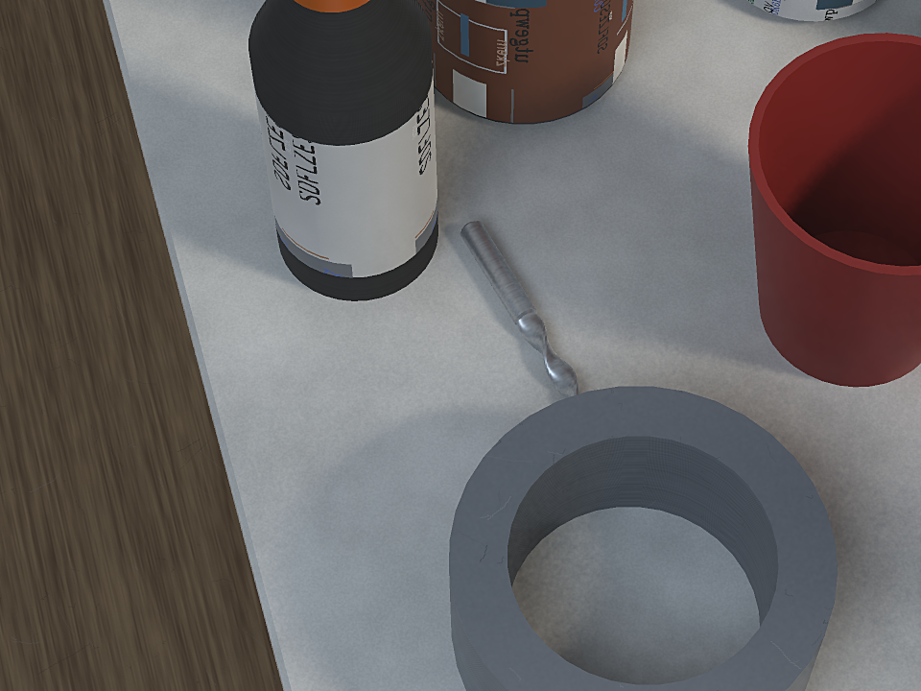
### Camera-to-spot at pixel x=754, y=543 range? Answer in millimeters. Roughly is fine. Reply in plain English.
Estimated at 651 mm.

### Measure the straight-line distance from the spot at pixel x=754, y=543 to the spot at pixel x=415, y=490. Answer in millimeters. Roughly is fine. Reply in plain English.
~107 mm

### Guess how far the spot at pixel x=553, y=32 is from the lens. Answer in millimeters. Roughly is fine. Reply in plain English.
706 mm.

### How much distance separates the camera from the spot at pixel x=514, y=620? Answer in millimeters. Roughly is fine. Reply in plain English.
Its depth is about 614 mm.

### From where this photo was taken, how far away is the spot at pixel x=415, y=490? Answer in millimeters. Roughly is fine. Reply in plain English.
About 687 mm from the camera.

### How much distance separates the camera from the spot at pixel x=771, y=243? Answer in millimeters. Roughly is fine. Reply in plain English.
It's roughly 648 mm from the lens.

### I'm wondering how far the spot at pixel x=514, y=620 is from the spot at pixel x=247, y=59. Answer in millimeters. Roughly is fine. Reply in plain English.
Looks like 249 mm.

